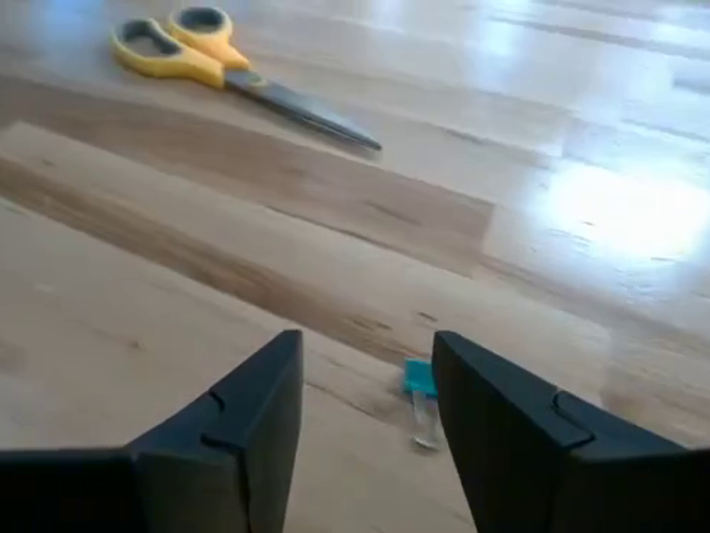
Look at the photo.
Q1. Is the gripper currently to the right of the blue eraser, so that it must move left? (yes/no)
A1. No.

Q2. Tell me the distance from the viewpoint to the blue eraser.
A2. 0.143 metres.

